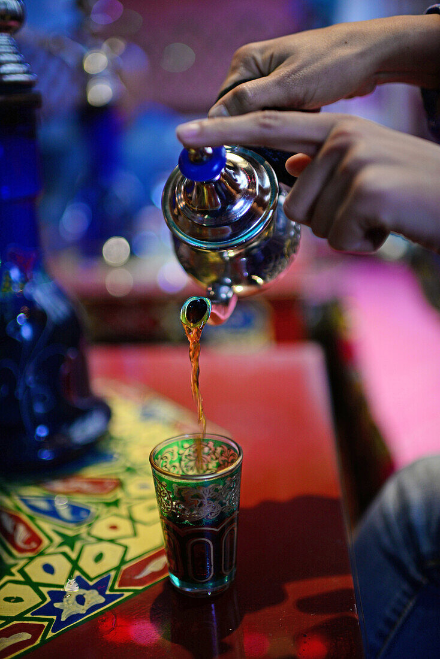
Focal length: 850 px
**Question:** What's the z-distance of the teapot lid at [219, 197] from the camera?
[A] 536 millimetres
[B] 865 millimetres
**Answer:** A

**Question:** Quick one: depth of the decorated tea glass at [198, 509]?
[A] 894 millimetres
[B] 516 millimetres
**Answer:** B

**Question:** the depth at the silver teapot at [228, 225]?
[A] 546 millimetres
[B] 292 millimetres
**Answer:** A

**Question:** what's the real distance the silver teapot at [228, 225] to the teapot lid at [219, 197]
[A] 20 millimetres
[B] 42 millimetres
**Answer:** A

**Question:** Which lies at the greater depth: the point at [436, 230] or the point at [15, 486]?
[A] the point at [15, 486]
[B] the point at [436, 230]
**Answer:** A

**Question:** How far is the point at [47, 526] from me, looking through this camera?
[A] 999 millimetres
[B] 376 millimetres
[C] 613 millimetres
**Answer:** C

